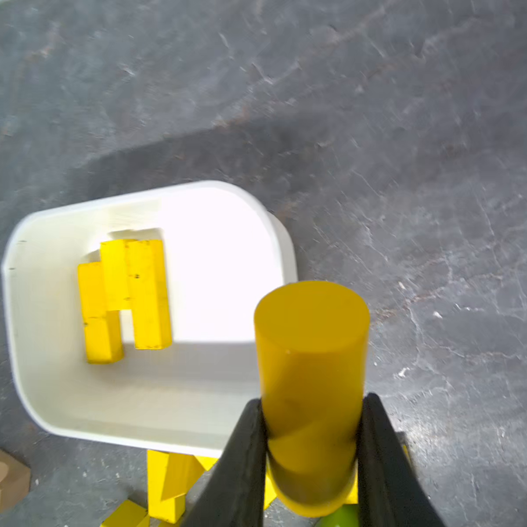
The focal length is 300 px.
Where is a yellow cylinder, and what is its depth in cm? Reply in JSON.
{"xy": [311, 317], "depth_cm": 7.3}
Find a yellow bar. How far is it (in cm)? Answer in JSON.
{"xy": [103, 341], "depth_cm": 27.8}
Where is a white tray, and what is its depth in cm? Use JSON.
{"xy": [167, 399], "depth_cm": 25.4}
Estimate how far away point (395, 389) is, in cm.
22.0
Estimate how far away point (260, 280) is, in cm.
24.5
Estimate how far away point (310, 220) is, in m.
0.234
